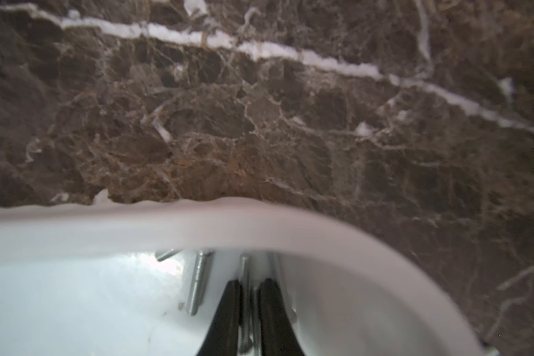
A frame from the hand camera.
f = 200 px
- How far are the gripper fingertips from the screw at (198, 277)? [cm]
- 2.4 centimetres
